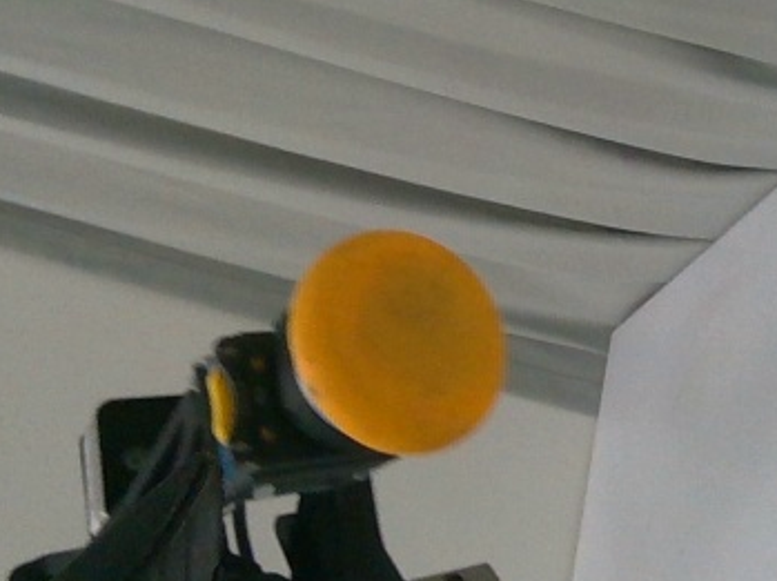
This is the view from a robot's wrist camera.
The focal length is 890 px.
Estimate the round yellow cap at (395, 323)'s real width, not how big it looks in the image. A rough figure will do. Tell me briefly.
I'd estimate 4 centimetres.

